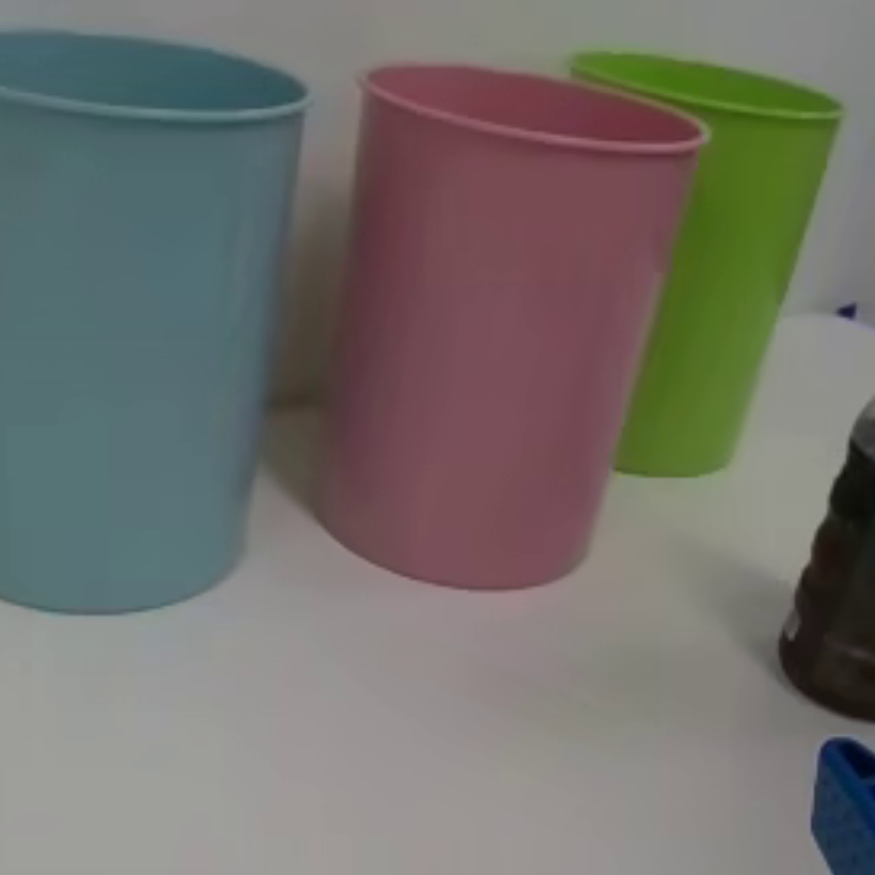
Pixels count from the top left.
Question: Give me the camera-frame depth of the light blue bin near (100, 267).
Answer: around 44.3 centimetres

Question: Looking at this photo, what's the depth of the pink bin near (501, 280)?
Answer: around 50.2 centimetres

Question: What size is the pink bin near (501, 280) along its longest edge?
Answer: around 24.8 centimetres

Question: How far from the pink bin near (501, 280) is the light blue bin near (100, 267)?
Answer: around 15.9 centimetres

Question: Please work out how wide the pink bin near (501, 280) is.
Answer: around 13.3 centimetres

